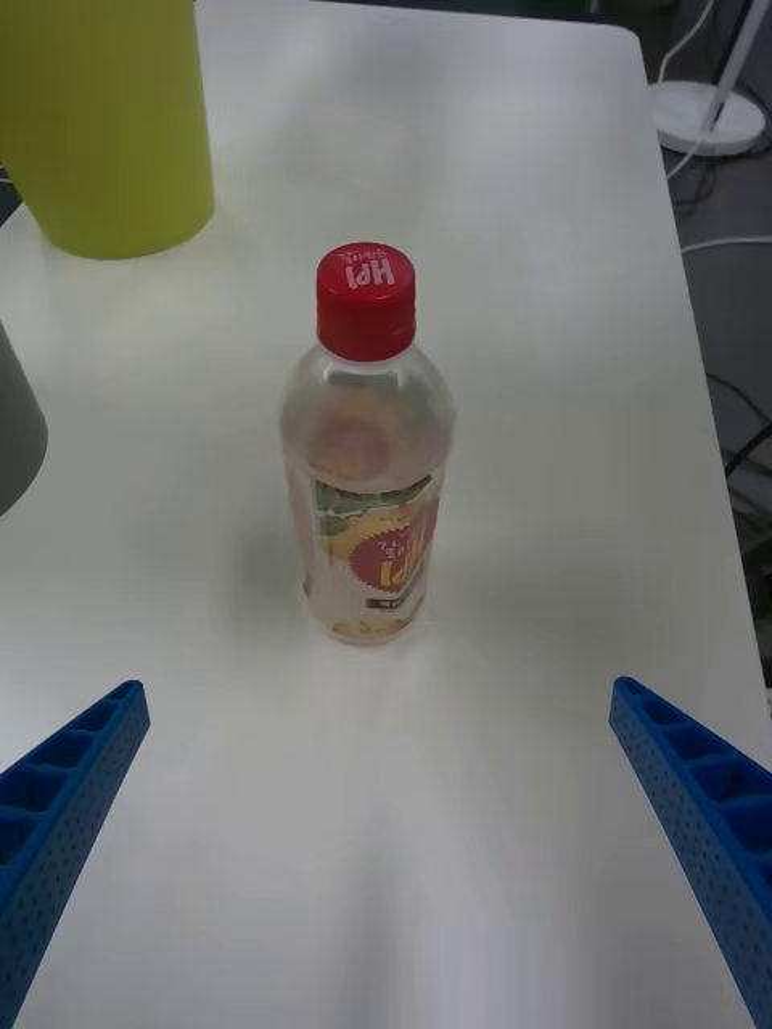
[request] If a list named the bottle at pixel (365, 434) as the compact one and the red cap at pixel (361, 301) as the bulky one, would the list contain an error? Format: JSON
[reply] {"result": "yes"}
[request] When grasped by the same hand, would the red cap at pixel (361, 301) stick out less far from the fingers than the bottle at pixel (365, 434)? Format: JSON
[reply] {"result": "yes"}
